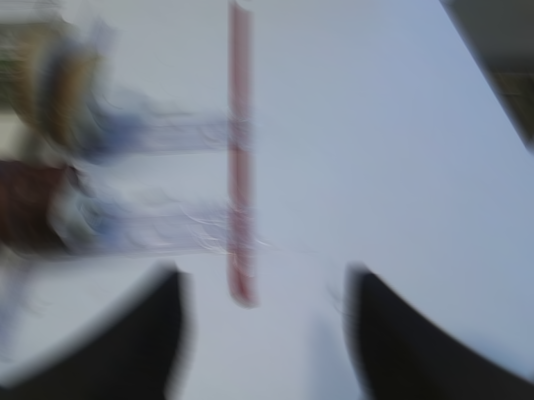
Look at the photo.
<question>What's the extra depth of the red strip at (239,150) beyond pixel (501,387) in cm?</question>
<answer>32.1</answer>
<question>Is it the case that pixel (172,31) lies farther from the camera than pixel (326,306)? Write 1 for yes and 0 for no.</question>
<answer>1</answer>
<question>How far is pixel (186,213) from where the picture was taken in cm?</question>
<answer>34.3</answer>
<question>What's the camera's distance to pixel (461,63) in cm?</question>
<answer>45.6</answer>
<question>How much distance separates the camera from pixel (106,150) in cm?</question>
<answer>38.8</answer>
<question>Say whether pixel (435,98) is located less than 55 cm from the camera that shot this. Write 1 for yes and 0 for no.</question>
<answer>1</answer>
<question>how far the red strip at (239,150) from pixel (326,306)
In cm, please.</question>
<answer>16.7</answer>
